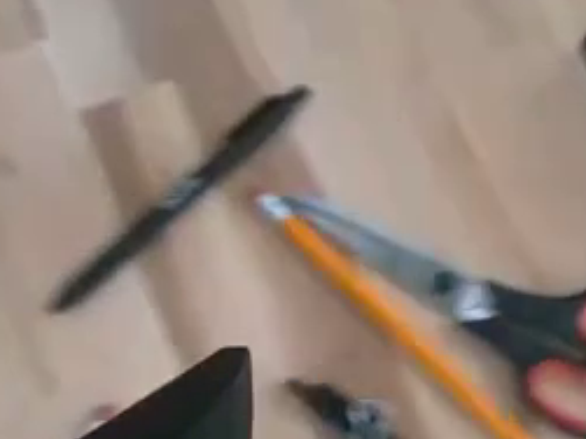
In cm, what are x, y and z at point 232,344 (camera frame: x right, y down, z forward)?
(-2.5, 5.3, 32.6)

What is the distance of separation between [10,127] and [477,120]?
20.8cm

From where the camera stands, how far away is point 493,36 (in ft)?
1.148

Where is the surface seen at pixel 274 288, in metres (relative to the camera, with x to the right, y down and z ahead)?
(-0.007, 0.030, 0.330)

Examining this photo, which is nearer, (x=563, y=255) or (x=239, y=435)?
(x=239, y=435)

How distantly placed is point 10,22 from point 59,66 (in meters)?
0.031

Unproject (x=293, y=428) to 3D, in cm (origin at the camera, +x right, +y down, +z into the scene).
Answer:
(0.1, 8.8, 31.8)

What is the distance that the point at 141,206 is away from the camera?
339 mm

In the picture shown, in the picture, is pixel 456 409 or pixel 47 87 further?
pixel 47 87

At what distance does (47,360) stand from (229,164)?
11.2cm

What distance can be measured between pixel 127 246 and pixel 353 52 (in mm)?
133

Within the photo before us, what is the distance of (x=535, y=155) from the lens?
0.338 meters

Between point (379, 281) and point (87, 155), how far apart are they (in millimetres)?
139

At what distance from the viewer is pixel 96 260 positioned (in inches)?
13.08

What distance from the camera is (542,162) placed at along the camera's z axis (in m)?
0.337

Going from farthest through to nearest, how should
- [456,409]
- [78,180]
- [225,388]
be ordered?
[78,180], [456,409], [225,388]

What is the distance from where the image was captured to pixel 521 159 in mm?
338

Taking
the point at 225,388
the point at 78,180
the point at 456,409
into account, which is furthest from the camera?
the point at 78,180

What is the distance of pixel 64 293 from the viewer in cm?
33.1

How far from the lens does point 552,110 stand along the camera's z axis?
34.2 cm

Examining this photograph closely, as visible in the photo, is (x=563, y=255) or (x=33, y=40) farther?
(x=33, y=40)

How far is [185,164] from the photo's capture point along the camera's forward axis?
0.342m

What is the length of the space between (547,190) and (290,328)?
0.131 metres
